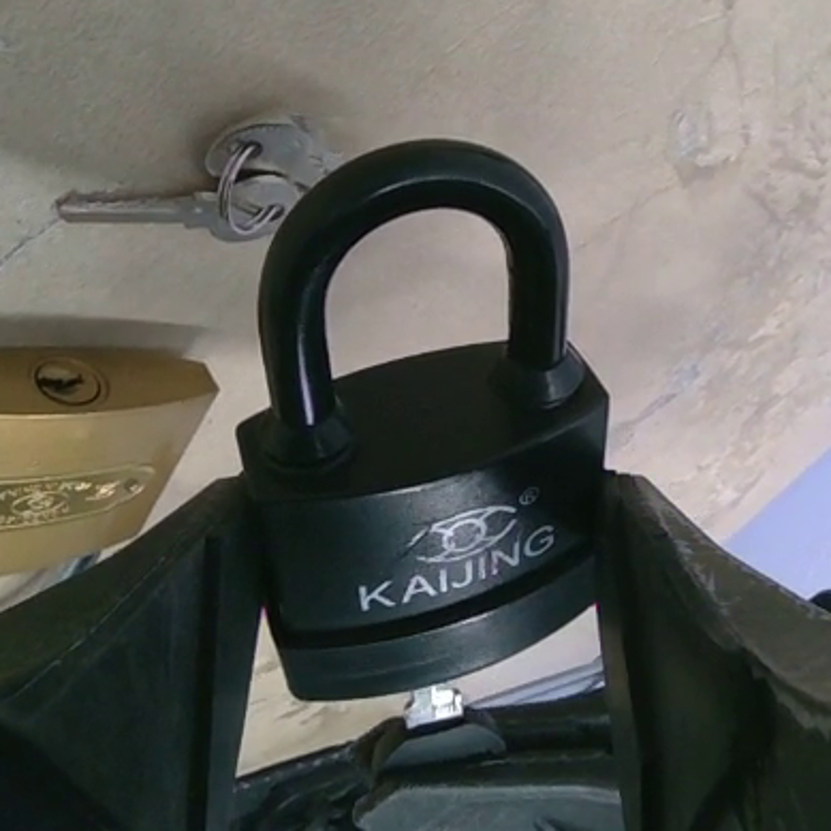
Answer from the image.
Which direction should the black padlock near <424, 460> be nudged, right or left, to bring it sideways toward the small brass padlock near <3, 449> in the picture? Answer in JSON.
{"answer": "left"}
If a pointer landed on the small brass padlock near <3, 449> when it was meant for the black padlock near <424, 460>, which direction would correct it, left or right? Answer in JSON.
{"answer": "right"}
